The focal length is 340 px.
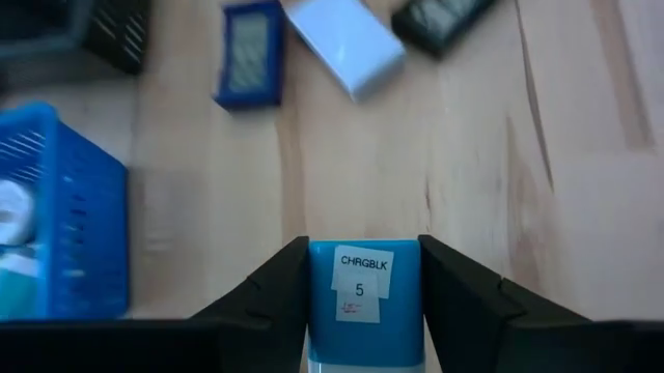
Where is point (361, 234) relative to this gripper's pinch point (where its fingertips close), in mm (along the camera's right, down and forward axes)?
(3, 3, 54)

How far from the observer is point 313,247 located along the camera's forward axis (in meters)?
0.090

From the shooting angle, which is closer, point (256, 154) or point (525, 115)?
point (525, 115)

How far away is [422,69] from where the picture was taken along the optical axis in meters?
0.174

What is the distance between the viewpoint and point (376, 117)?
17.3 cm

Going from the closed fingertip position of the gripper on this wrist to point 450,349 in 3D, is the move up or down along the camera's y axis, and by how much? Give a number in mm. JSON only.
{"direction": "down", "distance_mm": 19}

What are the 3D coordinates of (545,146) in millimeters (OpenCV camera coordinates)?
(97, -20, 154)

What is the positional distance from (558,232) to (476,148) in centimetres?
5.1

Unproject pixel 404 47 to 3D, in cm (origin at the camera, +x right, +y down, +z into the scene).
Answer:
(3.7, -7.6, 17.8)

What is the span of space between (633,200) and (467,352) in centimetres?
12.6

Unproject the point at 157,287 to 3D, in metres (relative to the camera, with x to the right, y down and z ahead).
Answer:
(-0.096, 0.053, 0.179)

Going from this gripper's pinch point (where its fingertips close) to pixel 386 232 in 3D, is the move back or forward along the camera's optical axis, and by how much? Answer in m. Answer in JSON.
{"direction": "forward", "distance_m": 0.051}

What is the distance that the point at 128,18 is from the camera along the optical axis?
0.199 metres

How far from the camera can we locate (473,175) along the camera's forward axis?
0.158 metres

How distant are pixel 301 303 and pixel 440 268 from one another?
0.035m

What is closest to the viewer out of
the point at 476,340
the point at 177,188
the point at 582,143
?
the point at 476,340

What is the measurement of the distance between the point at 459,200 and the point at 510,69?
0.071m

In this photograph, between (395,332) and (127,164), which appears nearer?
(395,332)

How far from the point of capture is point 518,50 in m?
0.166

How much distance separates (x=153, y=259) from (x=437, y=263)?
161mm

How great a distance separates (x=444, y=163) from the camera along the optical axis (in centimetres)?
16.2

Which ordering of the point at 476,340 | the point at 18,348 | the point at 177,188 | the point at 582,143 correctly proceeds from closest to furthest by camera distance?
the point at 18,348
the point at 476,340
the point at 582,143
the point at 177,188

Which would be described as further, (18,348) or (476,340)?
(476,340)

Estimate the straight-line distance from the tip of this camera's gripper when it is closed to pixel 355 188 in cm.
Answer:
6.2

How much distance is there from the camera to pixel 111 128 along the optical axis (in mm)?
207

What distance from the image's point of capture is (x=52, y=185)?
0.475ft

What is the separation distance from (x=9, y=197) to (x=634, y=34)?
1.033 ft
